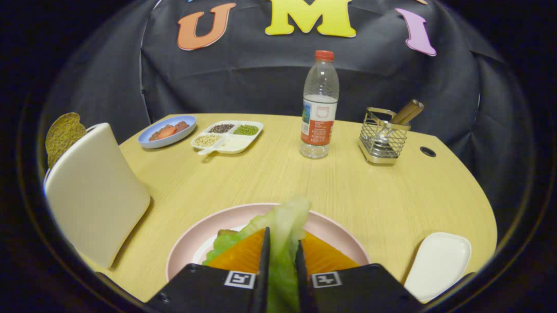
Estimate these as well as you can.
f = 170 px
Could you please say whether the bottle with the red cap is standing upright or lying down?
The bottle is standing upright.

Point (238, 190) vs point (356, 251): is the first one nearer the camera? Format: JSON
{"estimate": false}

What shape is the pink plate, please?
The pink plate is round.

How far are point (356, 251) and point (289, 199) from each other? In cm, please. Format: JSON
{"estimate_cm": 13.6}

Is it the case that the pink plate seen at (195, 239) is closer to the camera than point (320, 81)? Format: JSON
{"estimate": true}

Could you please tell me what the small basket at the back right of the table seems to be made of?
The small basket seems to be made of metal wire.

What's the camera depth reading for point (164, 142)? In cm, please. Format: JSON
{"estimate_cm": 37.3}

